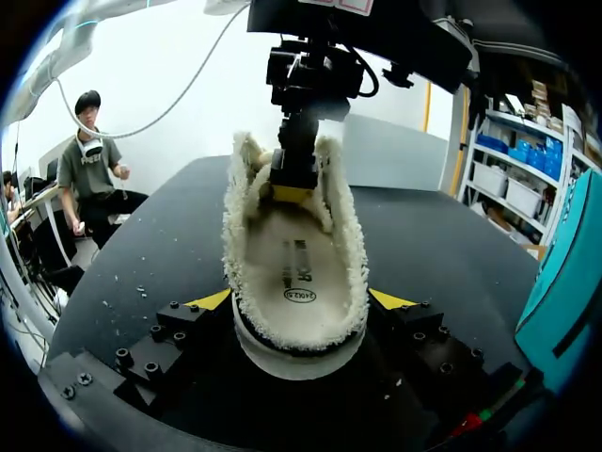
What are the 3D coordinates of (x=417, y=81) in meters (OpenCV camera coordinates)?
(1.090, -1.340, 1.280)

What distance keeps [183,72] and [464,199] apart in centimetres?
300.6

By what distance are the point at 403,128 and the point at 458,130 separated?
2.038 m

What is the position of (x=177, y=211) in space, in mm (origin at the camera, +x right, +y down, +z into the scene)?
(-178, -17, 244)

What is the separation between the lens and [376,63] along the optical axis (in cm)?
118.4

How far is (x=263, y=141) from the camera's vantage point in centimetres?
137.9

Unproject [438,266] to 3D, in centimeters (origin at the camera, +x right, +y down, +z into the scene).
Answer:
(14.4, 4.5, 16.9)

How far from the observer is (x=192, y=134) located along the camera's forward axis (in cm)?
120.6

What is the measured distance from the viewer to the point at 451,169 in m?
1.677

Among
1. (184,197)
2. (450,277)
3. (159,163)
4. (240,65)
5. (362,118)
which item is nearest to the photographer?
(450,277)

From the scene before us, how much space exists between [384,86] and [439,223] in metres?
1.648

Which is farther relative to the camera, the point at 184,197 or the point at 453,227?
the point at 184,197

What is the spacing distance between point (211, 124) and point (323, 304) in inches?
59.19

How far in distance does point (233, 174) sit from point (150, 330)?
12.0 centimetres

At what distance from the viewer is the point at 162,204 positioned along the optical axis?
26.2 centimetres

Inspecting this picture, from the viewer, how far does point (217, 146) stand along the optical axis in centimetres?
130.4

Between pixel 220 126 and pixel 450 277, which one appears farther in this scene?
pixel 220 126

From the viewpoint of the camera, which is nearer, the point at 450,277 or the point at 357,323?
the point at 357,323

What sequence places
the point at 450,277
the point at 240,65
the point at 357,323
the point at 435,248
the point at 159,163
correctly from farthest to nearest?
1. the point at 159,163
2. the point at 240,65
3. the point at 435,248
4. the point at 450,277
5. the point at 357,323

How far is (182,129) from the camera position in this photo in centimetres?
116.6

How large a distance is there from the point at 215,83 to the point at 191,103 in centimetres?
22.9

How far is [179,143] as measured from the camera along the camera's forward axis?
47.55 inches

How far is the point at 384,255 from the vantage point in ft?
0.610
